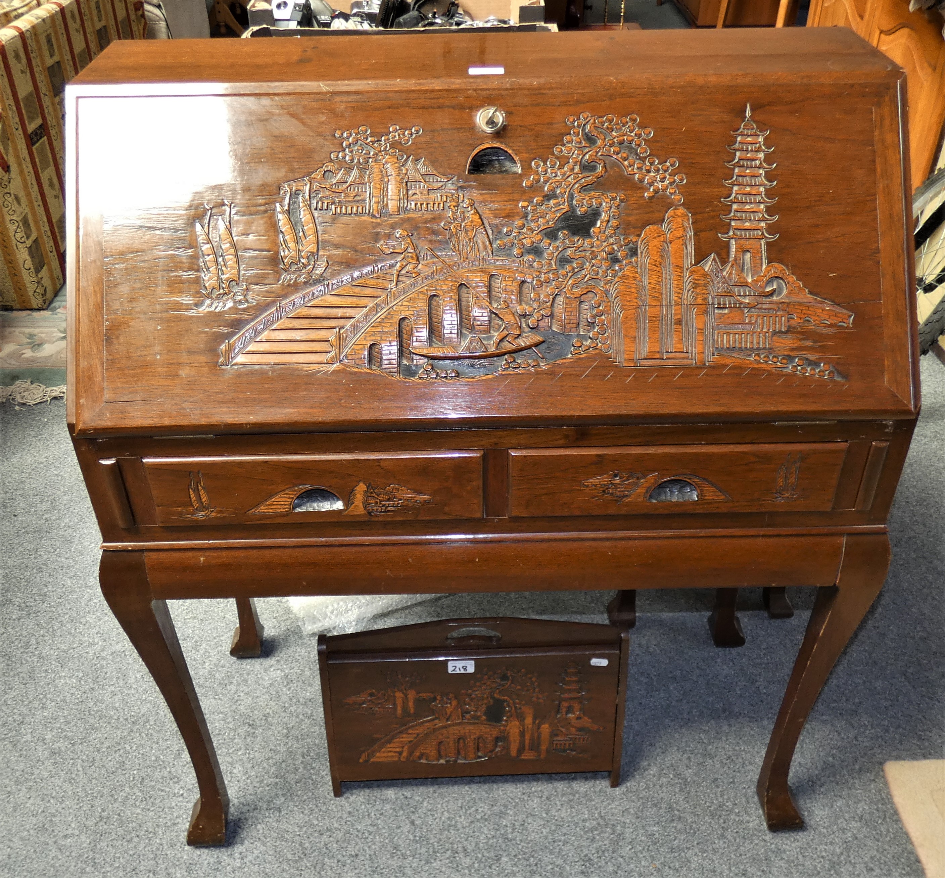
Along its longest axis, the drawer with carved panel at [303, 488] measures thirty-five centimetres.
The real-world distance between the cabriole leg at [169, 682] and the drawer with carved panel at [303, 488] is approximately thirty-two centimetres.
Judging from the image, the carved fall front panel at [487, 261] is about seventy-seven centimetres long.
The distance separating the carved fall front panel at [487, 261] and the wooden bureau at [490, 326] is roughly seven centimetres.
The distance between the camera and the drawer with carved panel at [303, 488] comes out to one hundred thirty-five centimetres.
